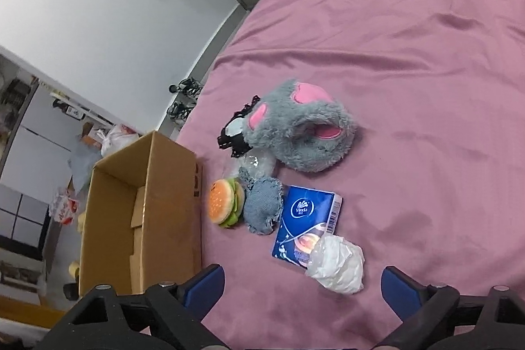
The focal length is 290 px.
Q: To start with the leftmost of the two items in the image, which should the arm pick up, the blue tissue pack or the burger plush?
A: The burger plush.
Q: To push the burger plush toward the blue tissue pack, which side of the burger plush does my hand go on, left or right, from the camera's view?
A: Left.
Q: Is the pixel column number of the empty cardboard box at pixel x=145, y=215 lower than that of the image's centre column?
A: Yes.
